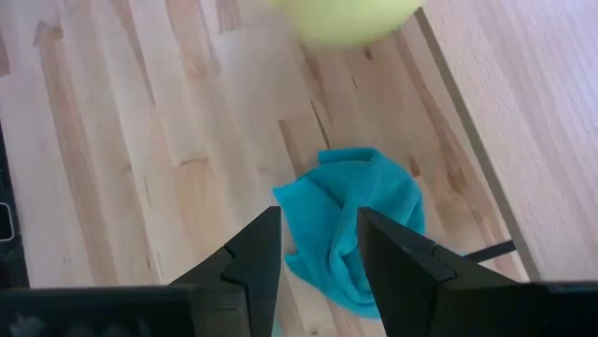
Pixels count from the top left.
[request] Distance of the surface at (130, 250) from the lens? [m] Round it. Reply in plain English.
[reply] The surface at (130, 250) sits about 0.34 meters away.
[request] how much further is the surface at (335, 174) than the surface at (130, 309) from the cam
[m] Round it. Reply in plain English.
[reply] Estimated 0.27 meters.
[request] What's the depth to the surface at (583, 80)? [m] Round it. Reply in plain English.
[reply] It's about 0.19 meters away.
